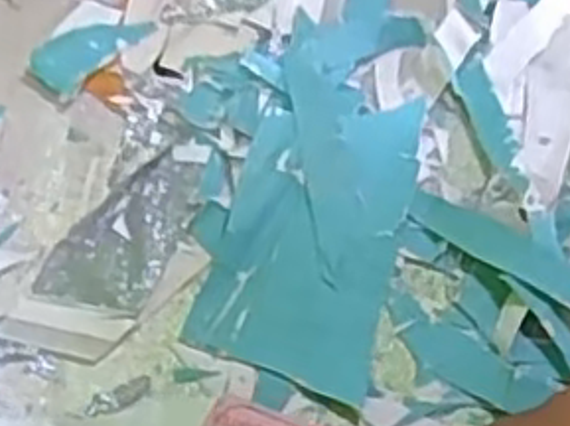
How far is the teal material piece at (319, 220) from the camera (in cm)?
68.4
